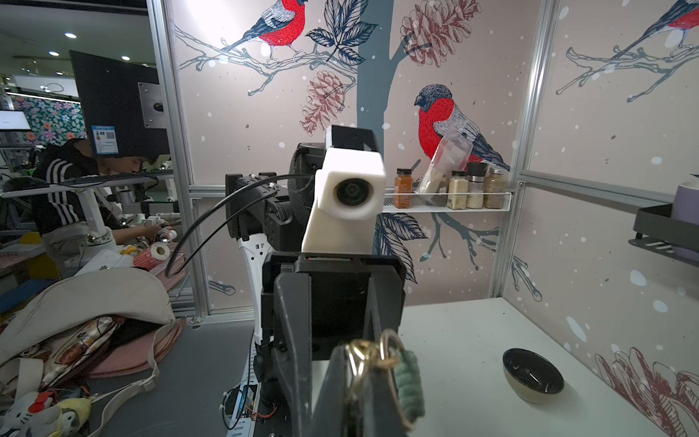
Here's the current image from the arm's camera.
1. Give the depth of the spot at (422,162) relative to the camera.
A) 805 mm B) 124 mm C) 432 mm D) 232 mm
A)
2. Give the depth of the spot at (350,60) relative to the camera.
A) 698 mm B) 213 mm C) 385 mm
A)
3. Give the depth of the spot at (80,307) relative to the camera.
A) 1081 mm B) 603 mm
B)
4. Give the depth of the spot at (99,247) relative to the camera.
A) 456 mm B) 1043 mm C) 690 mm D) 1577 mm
B)
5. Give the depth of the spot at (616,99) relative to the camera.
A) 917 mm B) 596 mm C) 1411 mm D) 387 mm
B)
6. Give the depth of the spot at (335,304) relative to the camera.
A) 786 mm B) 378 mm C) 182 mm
C)
